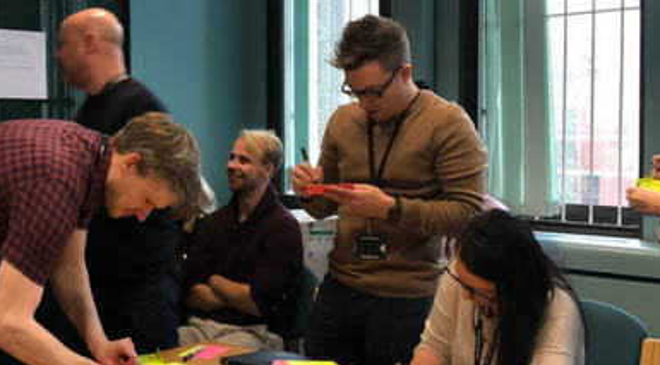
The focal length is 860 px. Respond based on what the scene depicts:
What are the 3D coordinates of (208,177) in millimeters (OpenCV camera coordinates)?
(-649, -28, 4548)

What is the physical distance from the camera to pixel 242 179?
128 inches

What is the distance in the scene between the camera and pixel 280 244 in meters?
3.11

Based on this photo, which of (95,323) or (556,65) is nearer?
(95,323)

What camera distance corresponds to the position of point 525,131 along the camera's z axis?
378 cm

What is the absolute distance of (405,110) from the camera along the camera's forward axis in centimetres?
248

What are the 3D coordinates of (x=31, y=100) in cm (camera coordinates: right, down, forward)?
(-134, -37, 378)

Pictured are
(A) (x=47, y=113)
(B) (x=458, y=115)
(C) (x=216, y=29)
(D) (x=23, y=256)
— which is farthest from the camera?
(C) (x=216, y=29)

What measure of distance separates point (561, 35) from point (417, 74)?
646mm

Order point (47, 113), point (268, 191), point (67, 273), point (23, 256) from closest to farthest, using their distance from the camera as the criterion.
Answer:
point (23, 256) → point (67, 273) → point (268, 191) → point (47, 113)

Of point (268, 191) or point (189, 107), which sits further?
point (189, 107)

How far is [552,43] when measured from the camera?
3719 millimetres

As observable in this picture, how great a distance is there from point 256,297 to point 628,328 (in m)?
1.30

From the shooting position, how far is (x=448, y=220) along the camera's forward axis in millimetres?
2321

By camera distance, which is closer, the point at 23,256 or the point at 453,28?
the point at 23,256

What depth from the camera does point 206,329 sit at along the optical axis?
304 centimetres

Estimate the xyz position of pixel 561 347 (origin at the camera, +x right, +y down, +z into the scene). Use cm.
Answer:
(48, 34, 184)

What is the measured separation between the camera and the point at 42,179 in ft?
5.47

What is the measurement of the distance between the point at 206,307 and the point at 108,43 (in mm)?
1022

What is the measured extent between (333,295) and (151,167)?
32.8 inches

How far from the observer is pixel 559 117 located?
12.2 ft

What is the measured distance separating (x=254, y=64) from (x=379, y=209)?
2588 mm

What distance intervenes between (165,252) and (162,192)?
2.47 ft
